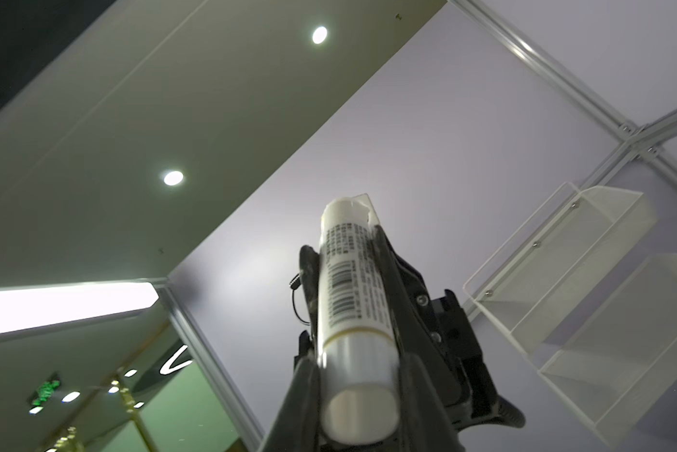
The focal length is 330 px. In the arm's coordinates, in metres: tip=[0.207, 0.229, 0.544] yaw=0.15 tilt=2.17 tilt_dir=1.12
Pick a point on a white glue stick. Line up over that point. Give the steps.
White glue stick: pixel (357, 350)
Going straight down, the gripper lands at: (358, 375)
Gap right in the picture ≈ 0.005 m
Gap up in the picture ≈ -0.013 m, after correcting for the viewing angle (in raw pixels, the point is above the landing spot)
Picture right, in the arm's axes = (cos(yaw), sin(yaw)) = (cos(0.15), sin(0.15)) = (0.989, 0.149)
Picture up, in the arm's axes = (-sin(yaw), cos(yaw)) = (-0.149, 0.989)
Move = gap right × picture right + gap up × picture up = 0.005 × (0.989, 0.149) + (-0.013) × (-0.149, 0.989) = (0.007, -0.012) m
Goal = tip + move = (0.207, 0.229) + (0.007, -0.012) = (0.214, 0.217) m
Length of the move = √(0.007² + (-0.012)²) = 0.014 m
Lined up before the move (within 0.02 m)? 0.014 < 0.02, so yes
